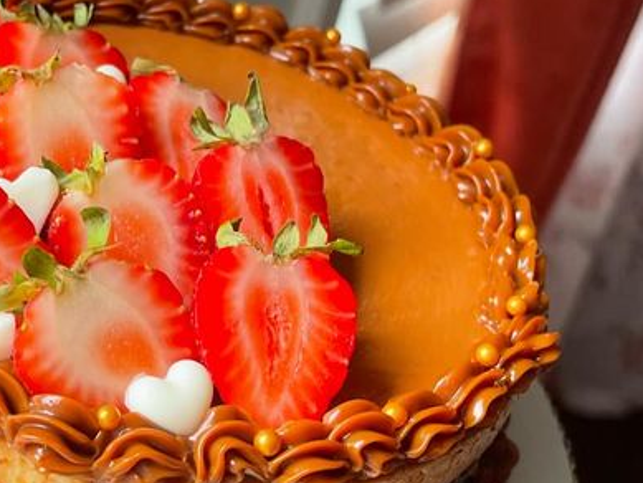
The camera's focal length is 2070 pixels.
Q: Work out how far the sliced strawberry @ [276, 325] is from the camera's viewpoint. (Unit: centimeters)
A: 42.1
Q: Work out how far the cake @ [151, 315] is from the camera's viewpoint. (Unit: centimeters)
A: 41.3
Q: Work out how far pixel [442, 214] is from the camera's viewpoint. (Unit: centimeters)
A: 48.8
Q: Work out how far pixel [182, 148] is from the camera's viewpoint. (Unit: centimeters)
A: 46.7
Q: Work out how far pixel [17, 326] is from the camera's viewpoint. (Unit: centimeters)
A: 41.3
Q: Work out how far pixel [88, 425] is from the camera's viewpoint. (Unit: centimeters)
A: 40.5
